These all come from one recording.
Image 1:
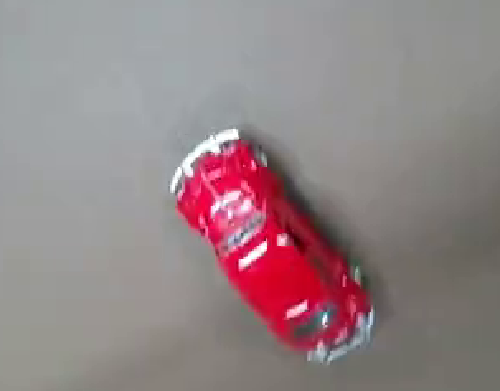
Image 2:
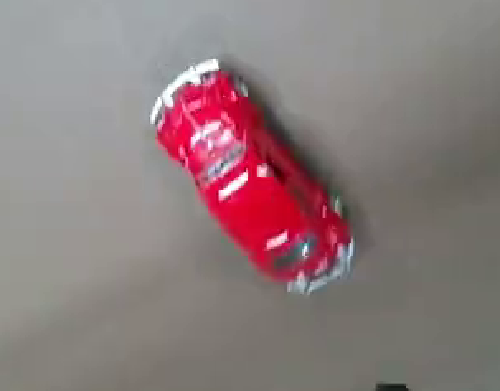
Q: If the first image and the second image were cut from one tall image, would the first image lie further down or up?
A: Up
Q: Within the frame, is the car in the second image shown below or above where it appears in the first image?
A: Above
